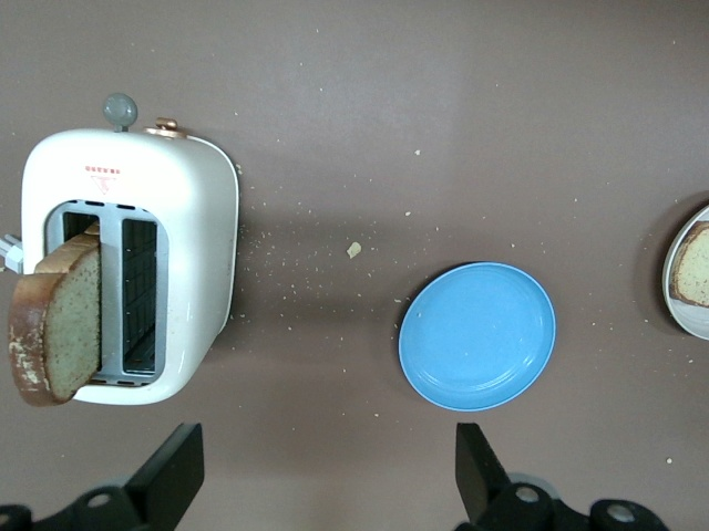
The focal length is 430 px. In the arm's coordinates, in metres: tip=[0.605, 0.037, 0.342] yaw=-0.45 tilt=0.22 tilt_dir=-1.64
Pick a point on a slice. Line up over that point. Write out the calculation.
Slice: pixel (55, 312)
Spot straight below the gripper: (324, 238)
Offset right in the picture ≈ -0.173 m
Offset up in the picture ≈ 0.007 m, after correcting for the viewing angle (in raw pixels, the point is below the landing spot)
Picture right, in the arm's axes = (cos(yaw), sin(yaw)) = (cos(-0.45), sin(-0.45)) = (0.900, -0.435)
Picture up, in the arm's axes = (-sin(yaw), cos(yaw)) = (0.435, 0.900)
Move = offset right × picture right + offset up × picture up = -0.173 × (0.900, -0.435) + 0.007 × (0.435, 0.900) = (-0.153, 0.082) m
Goal = tip + move = (0.605, 0.037) + (-0.153, 0.082) = (0.452, 0.119) m
Length of the move = √((-0.153)² + 0.082²) = 0.174 m
Lined up before moving (within 0.02 m)? 0.174 ≥ 0.02, so no
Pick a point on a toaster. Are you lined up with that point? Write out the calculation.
Toaster: pixel (158, 187)
Spot straight below the gripper: (324, 238)
Offset right in the picture ≈ -0.119 m
Offset up in the picture ≈ 0.078 m
Picture right, in the arm's axes = (cos(yaw), sin(yaw)) = (cos(-0.45), sin(-0.45)) = (0.900, -0.435)
Picture up, in the arm's axes = (-sin(yaw), cos(yaw)) = (0.435, 0.900)
Move = offset right × picture right + offset up × picture up = -0.119 × (0.900, -0.435) + 0.078 × (0.435, 0.900) = (-0.073, 0.122) m
Goal = tip + move = (0.605, 0.037) + (-0.073, 0.122) = (0.532, 0.159) m
Length of the move = √((-0.073)² + 0.122²) = 0.142 m
Lined up (within 0.02 m)? 0.142 ≥ 0.02, so no
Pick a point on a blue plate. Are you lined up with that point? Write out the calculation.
Blue plate: pixel (479, 329)
Spot straight below the gripper: (324, 238)
Offset right in the picture ≈ 0.189 m
Offset up in the picture ≈ -0.122 m
Picture right, in the arm's axes = (cos(yaw), sin(yaw)) = (cos(-0.45), sin(-0.45)) = (0.900, -0.435)
Picture up, in the arm's axes = (-sin(yaw), cos(yaw)) = (0.435, 0.900)
Move = offset right × picture right + offset up × picture up = 0.189 × (0.900, -0.435) + (-0.122) × (0.435, 0.900) = (0.117, -0.192) m
Goal = tip + move = (0.605, 0.037) + (0.117, -0.192) = (0.722, -0.155) m
Length of the move = √(0.117² + (-0.192)²) = 0.225 m
Lined up (within 0.02 m)? 0.225 ≥ 0.02, so no
